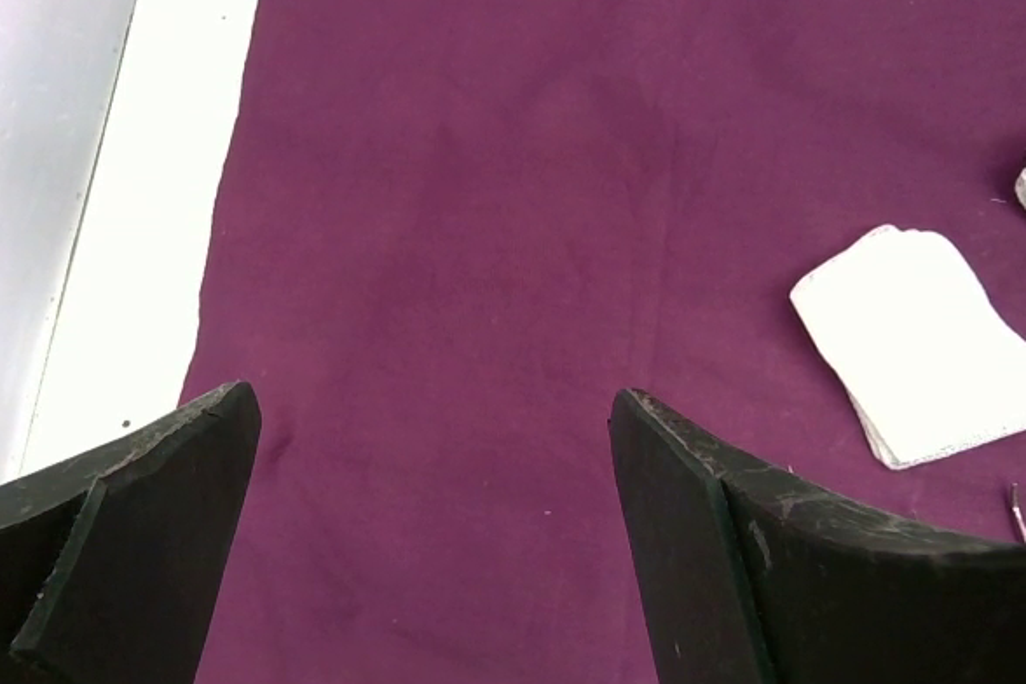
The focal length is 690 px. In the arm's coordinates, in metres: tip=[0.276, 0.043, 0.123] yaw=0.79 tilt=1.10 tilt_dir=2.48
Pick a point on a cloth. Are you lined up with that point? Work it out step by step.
Cloth: at (896, 311)
Spot straight below the gripper: (513, 429)
Gap right in the picture ≈ 0.127 m
Gap up in the picture ≈ 0.035 m
Picture right, in the arm's axes = (cos(yaw), sin(yaw)) = (cos(0.79), sin(0.79)) = (0.704, 0.710)
Picture up, in the arm's axes = (-sin(yaw), cos(yaw)) = (-0.710, 0.704)
Move = gap right × picture right + gap up × picture up = 0.127 × (0.704, 0.710) + 0.035 × (-0.710, 0.704) = (0.065, 0.115) m
Goal = tip + move = (0.276, 0.043) + (0.065, 0.115) = (0.341, 0.158) m
Distance to move = √(0.065² + 0.115²) = 0.132 m
Lined up (within 0.02 m)? 0.132 ≥ 0.02, so no
